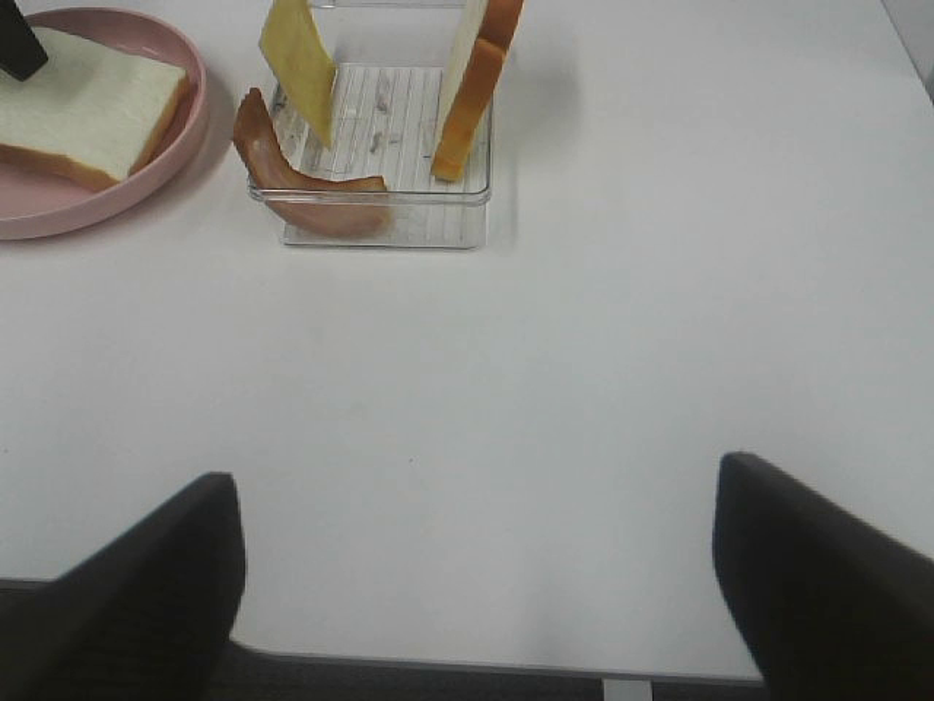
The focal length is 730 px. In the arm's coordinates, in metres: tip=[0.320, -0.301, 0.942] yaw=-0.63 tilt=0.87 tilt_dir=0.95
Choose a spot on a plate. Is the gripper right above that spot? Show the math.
Plate: at (40, 205)
Going straight down, the gripper lands at: (460, 645)
Gap right in the picture ≈ -0.253 m
Gap up in the picture ≈ 0.250 m
Picture right, in the arm's axes = (cos(yaw), sin(yaw)) = (cos(-0.63), sin(-0.63)) = (0.808, -0.589)
Picture up, in the arm's axes = (-sin(yaw), cos(yaw)) = (0.589, 0.808)
Move = gap right × picture right + gap up × picture up = -0.253 × (0.808, -0.589) + 0.250 × (0.589, 0.808) = (-0.057, 0.351) m
New position = tip + move = (0.320, -0.301) + (-0.057, 0.351) = (0.263, 0.050) m
Length of the move = √((-0.057)² + 0.351²) = 0.356 m
Lined up (within 0.02 m)? 0.356 ≥ 0.02, so no
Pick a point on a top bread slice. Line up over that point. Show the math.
Top bread slice: at (89, 120)
Going straight down, the gripper lands at: (460, 645)
Gap right in the picture ≈ -0.229 m
Gap up in the picture ≈ 0.304 m
Picture right, in the arm's axes = (cos(yaw), sin(yaw)) = (cos(-0.63), sin(-0.63)) = (0.808, -0.589)
Picture up, in the arm's axes = (-sin(yaw), cos(yaw)) = (0.589, 0.808)
Move = gap right × picture right + gap up × picture up = -0.229 × (0.808, -0.589) + 0.304 × (0.589, 0.808) = (-0.006, 0.381) m
New position = tip + move = (0.320, -0.301) + (-0.006, 0.381) = (0.314, 0.080) m
Length of the move = √((-0.006)² + 0.381²) = 0.381 m
Already lined up (within 0.02 m)? 0.381 ≥ 0.02, so no
